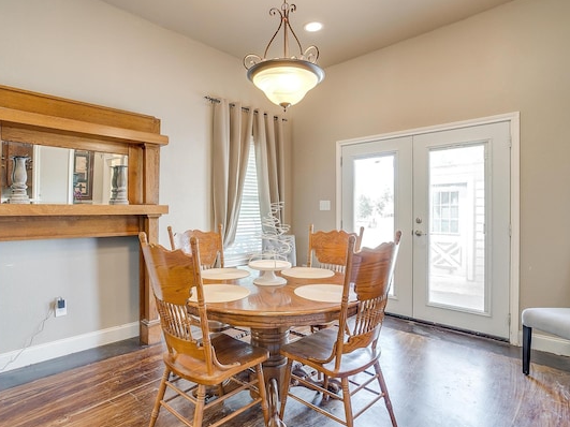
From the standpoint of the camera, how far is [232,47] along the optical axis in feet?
12.7

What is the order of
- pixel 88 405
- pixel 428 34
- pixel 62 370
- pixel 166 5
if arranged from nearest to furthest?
pixel 88 405, pixel 62 370, pixel 166 5, pixel 428 34

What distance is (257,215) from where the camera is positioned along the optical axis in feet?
14.3

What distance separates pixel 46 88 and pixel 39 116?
1.39 feet

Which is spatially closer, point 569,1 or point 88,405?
point 88,405

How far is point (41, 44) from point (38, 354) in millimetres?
2427

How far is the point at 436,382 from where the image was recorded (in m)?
2.41

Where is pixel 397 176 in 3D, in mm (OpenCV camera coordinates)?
(1259, -414, 3849)

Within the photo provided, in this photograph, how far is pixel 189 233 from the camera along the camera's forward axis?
2.66 m

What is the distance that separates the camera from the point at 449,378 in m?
2.47

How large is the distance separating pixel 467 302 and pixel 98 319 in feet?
11.4

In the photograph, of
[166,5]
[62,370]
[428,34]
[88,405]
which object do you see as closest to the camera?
[88,405]

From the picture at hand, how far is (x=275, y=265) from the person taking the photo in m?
2.09

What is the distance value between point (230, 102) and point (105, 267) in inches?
88.3

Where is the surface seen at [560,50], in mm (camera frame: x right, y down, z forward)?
(2277, -1343, 2874)

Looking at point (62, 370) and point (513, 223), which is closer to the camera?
point (62, 370)

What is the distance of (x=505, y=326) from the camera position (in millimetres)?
3169

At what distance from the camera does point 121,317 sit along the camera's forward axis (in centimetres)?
314

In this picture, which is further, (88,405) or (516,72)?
(516,72)

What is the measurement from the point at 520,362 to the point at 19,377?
379 centimetres

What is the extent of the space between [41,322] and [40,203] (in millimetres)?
947

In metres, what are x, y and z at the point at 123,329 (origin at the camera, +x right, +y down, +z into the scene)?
(-1.50, 1.08, 3.14)

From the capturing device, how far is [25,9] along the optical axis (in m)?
2.56
